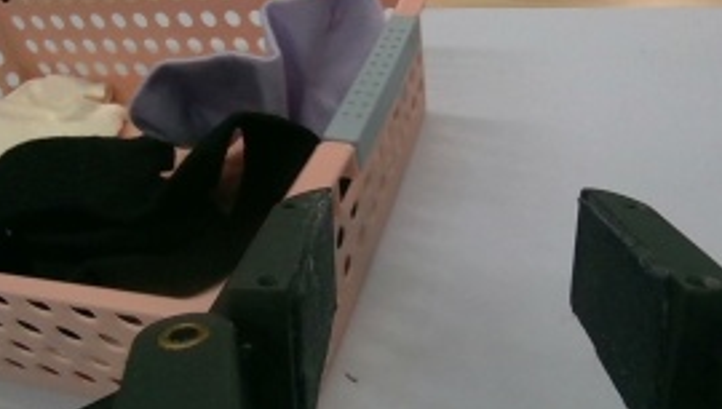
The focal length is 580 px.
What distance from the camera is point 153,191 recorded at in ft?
0.77

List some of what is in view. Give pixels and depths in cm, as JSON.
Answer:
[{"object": "black sock", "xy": [113, 212], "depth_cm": 22.1}]

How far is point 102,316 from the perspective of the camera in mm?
172

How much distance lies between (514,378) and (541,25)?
0.25m

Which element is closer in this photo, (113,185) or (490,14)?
(113,185)

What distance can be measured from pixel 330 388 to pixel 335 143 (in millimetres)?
91

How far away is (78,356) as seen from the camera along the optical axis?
0.655 ft

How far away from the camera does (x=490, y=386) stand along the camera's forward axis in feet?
0.64

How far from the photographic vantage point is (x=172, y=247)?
0.728ft

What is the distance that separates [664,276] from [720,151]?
8.85 inches

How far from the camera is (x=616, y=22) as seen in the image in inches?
13.84

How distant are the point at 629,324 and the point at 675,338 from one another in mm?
11

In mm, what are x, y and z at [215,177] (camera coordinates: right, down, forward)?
(-55, -10, 228)

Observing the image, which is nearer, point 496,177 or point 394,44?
point 394,44

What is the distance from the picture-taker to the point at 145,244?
0.22 m

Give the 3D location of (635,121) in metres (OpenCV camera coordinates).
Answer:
(0.137, -0.042, 0.280)

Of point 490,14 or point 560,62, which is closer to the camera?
point 560,62

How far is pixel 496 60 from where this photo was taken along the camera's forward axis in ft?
1.13
